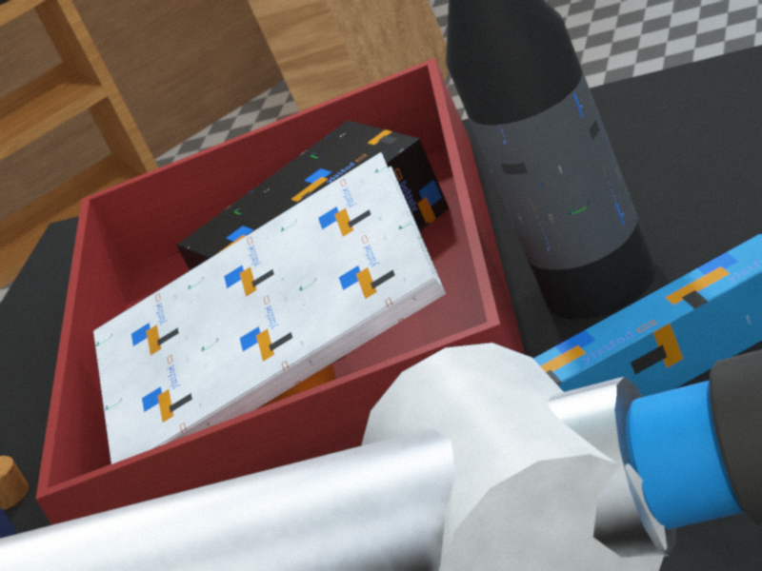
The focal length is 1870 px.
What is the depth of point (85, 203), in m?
1.463
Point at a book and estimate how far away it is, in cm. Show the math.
Location: (265, 312)
Edge pixels: (105, 410), (415, 222)
Apparent size = √((415 - 105)² + (410 - 222)²) = 363 px
Actual size ≈ 23.6 cm
Depth = focal length × actual size / apparent size = 1870 × 23.6 / 363 = 121.6 cm
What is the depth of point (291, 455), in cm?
112.3
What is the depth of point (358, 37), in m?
3.423
